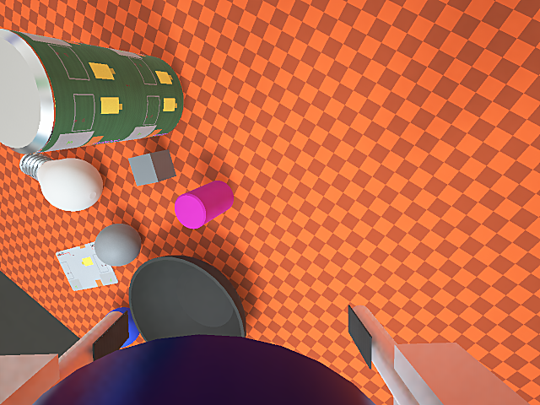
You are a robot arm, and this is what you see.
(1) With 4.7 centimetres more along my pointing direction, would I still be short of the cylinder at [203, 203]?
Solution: Yes
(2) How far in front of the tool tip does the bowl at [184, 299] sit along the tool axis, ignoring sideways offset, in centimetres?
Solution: Looks like 19.0 centimetres.
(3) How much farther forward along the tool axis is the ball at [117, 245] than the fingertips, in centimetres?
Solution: Still 16.5 centimetres.
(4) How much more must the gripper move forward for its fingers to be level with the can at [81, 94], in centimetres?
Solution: 5.1 centimetres ahead.
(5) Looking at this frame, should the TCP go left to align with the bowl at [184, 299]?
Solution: Yes
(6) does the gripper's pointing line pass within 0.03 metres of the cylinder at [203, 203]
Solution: No
